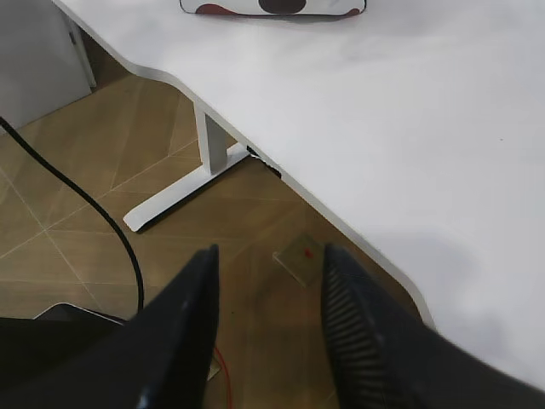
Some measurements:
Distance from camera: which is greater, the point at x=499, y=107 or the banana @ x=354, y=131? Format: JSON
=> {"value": null}
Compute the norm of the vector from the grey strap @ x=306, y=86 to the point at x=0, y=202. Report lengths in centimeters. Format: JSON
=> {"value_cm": null}
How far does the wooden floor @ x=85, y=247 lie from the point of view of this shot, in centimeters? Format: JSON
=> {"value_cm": 117.8}
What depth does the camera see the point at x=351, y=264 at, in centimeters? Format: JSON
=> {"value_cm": 10.5}
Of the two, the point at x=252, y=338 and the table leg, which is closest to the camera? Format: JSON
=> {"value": "point at x=252, y=338"}
